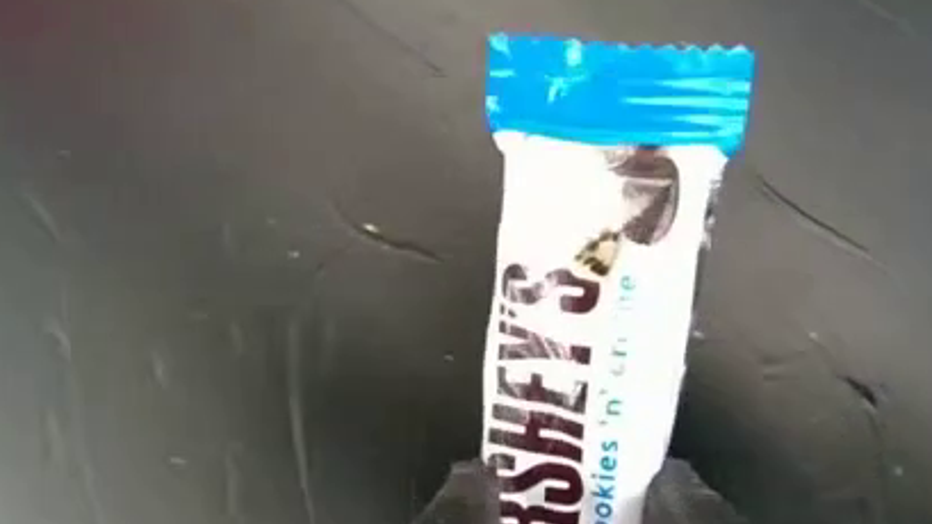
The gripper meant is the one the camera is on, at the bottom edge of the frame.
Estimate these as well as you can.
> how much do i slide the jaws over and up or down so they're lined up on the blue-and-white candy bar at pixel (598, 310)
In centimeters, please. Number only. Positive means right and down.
[0, -3]
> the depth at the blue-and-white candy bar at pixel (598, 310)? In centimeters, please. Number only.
9
